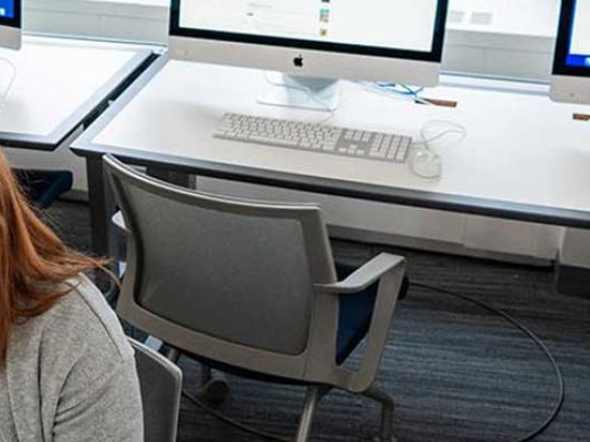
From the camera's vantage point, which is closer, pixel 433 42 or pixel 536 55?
pixel 433 42

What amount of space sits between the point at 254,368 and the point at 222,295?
172mm

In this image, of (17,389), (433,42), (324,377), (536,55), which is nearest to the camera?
(17,389)

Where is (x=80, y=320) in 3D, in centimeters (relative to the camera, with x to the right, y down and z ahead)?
(-25, 12, 135)

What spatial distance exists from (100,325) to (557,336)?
211 cm

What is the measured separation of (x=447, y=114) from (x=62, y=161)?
1.48m

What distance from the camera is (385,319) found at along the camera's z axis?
2.30 meters

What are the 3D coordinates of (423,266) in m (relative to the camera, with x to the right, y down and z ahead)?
(0.37, 0.13, 3.59)

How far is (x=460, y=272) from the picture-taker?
3.56 metres

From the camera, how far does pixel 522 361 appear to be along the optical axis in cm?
314

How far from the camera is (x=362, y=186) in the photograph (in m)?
2.42

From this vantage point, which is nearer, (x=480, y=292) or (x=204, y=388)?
(x=204, y=388)

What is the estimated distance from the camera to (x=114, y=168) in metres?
2.13

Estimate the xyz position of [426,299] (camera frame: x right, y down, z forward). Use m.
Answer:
(0.36, 0.22, 3.41)

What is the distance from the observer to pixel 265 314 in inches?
87.3

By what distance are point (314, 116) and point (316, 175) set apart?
1.16ft

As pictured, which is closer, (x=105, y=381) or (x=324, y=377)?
(x=105, y=381)

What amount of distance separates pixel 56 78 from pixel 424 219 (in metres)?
1.23

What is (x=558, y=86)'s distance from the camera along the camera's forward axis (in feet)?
8.87

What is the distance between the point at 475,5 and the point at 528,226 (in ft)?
2.19

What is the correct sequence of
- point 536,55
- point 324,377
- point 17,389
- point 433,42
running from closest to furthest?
point 17,389 → point 324,377 → point 433,42 → point 536,55

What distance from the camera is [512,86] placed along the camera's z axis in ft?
10.0

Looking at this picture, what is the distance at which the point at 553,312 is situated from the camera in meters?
3.37
